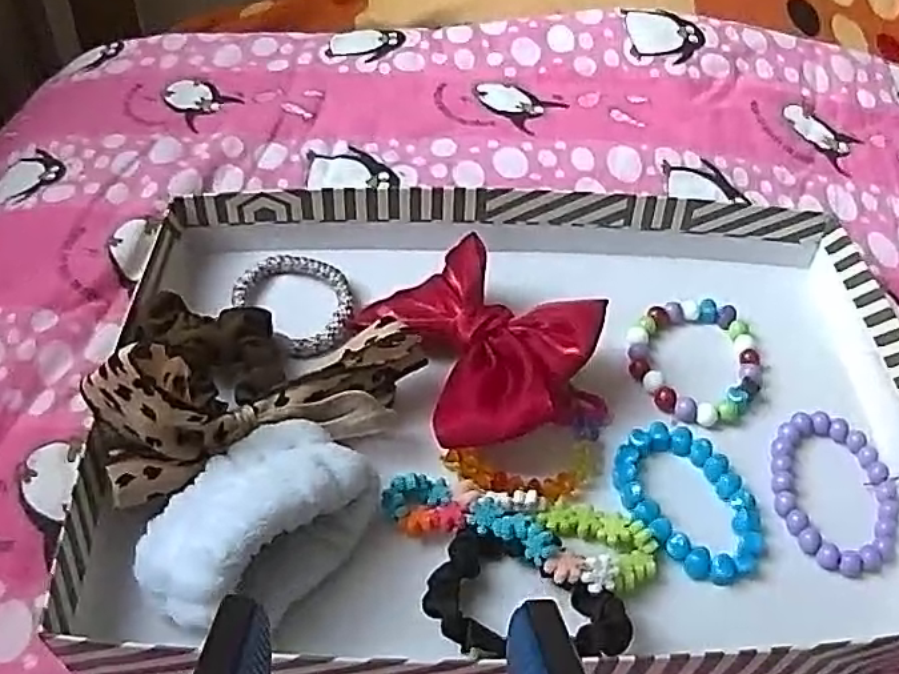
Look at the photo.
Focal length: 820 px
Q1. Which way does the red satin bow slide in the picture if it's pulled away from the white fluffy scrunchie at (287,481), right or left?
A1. Right.

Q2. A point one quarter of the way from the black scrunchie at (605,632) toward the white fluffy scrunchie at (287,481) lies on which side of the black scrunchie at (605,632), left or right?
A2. Left.

